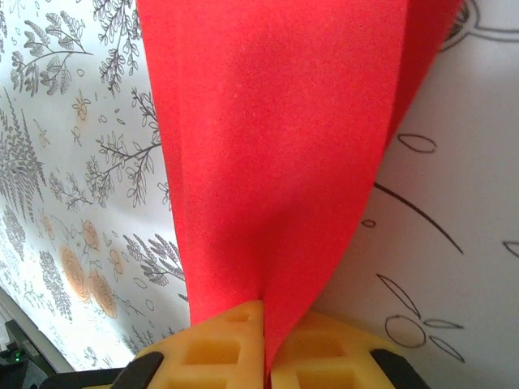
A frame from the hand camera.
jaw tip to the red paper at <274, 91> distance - 2.5 inches
